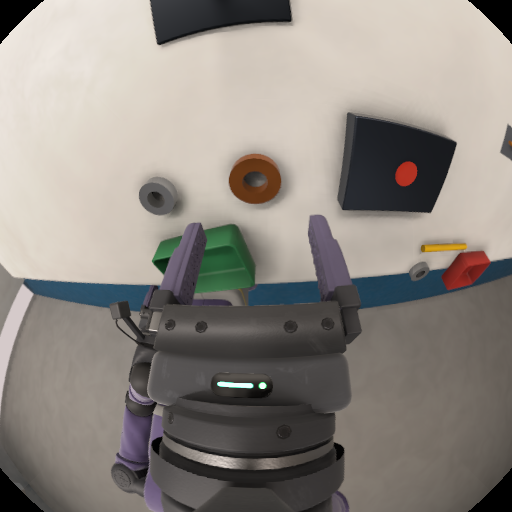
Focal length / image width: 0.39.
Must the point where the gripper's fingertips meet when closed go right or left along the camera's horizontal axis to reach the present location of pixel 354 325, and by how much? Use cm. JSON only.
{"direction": "right", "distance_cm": 4.0}

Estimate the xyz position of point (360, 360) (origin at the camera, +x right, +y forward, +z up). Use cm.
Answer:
(105.6, 164.2, -105.6)

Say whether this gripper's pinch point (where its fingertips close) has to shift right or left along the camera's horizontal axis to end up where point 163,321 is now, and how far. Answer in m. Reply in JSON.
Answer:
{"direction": "left", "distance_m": 0.035}

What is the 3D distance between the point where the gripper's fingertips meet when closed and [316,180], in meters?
0.089

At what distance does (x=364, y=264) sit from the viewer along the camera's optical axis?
264mm

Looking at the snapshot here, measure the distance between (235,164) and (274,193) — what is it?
0.142ft

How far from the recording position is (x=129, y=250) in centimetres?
25.3

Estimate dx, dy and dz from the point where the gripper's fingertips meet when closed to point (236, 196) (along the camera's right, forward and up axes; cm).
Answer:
(-1.7, 4.8, 3.6)

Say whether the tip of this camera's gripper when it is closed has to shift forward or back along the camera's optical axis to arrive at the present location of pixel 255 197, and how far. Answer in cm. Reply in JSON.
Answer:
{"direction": "forward", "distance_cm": 4.8}

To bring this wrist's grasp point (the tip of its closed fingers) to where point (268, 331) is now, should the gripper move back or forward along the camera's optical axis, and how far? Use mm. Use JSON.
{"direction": "back", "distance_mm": 65}

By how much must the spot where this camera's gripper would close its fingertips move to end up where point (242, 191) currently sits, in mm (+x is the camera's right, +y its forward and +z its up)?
(-12, 43, 39)

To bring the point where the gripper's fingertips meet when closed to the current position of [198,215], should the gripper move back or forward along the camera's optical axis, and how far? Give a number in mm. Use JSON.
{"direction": "forward", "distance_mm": 79}

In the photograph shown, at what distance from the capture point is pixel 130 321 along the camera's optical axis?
245 mm

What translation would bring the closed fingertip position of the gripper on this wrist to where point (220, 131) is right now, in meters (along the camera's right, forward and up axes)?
(-0.029, 0.012, 0.083)

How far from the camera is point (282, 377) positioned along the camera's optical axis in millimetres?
52

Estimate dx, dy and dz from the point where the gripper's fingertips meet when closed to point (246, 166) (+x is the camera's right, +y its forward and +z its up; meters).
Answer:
(-0.007, 0.025, 0.055)

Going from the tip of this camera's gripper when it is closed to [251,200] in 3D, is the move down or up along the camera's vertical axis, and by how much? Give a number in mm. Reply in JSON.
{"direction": "up", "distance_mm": 32}

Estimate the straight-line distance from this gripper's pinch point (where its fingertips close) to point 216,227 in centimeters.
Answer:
9.8

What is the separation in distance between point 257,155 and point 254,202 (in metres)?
0.045

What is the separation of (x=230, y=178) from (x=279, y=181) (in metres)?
0.042
